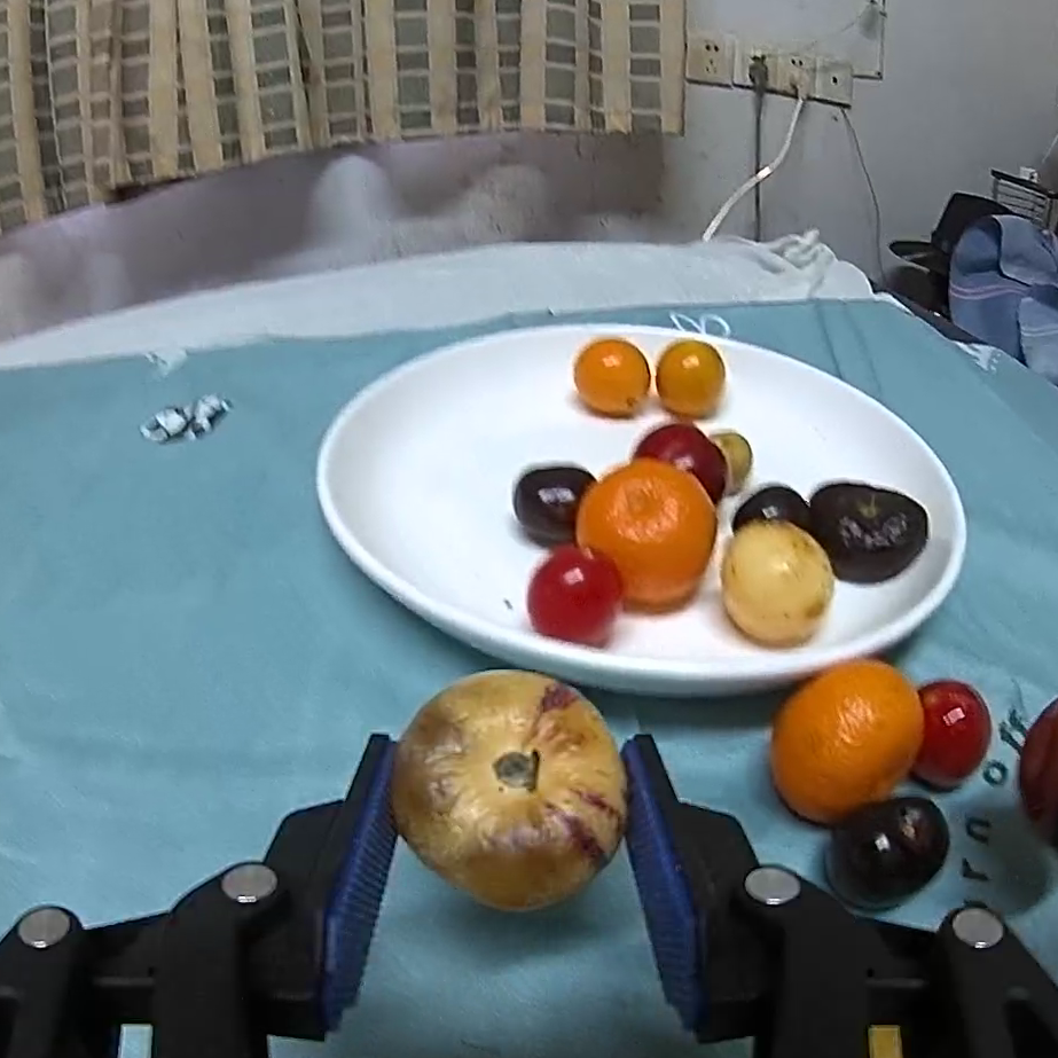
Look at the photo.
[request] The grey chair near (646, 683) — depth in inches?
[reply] Grey chair not visible
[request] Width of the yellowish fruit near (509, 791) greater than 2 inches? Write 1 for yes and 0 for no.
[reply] 0
